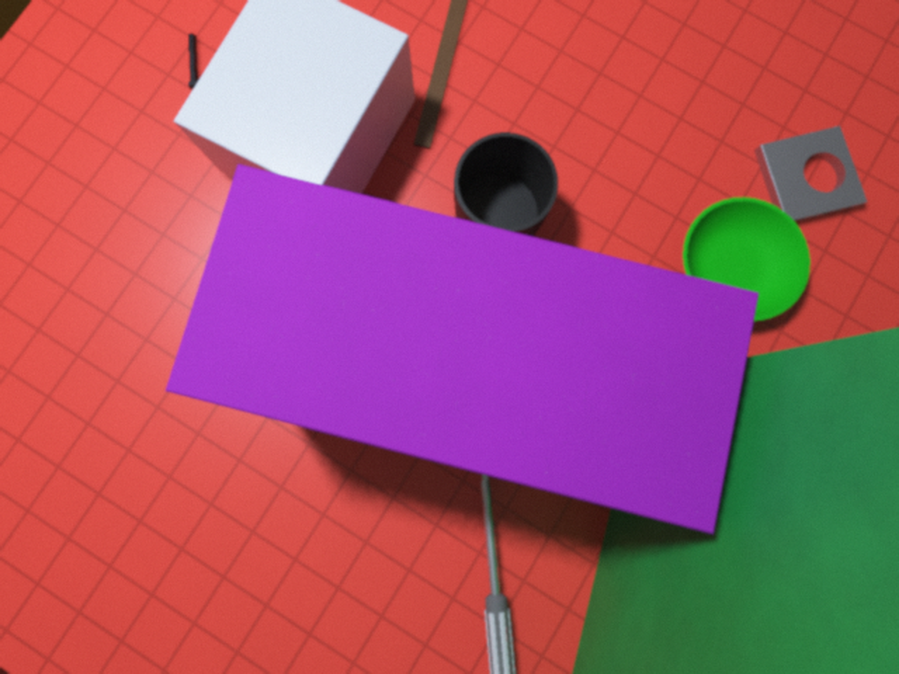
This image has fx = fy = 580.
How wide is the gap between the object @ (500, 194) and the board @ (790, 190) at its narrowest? 16.6 cm
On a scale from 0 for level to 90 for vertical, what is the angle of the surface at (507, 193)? 0°
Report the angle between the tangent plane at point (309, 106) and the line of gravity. 90°
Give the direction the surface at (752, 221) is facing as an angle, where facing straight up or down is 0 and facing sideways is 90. 48°
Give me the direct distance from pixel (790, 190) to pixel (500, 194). 20.7 cm
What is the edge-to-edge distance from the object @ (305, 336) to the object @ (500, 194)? 3.3 cm
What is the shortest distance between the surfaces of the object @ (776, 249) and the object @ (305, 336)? 4.5 cm
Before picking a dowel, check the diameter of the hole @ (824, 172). 3.0 cm
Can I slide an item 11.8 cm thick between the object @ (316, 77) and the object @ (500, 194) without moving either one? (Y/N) N
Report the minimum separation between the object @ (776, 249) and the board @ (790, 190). 1.1 cm
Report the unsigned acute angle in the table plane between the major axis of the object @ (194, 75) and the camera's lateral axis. 85°
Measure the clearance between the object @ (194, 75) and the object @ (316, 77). 3.7 cm
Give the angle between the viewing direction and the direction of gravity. 8°
